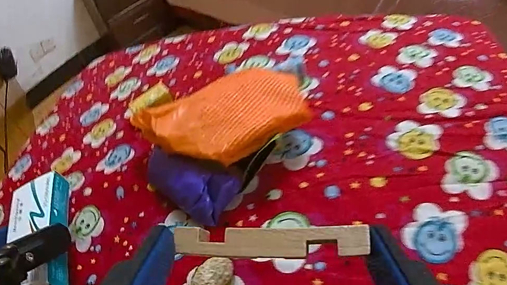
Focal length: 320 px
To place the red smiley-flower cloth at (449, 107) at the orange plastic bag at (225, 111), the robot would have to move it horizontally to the left in the image.
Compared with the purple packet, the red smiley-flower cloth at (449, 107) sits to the right in the photo.
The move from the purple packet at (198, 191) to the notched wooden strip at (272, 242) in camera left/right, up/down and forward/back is 1.7 inches to the right, 0.3 inches down and 2.9 inches back.
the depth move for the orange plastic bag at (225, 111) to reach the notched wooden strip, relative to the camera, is closer
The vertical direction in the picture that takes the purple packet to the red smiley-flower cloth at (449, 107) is up.
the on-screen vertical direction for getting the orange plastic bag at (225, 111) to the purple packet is down
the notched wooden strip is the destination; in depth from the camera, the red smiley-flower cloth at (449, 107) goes closer
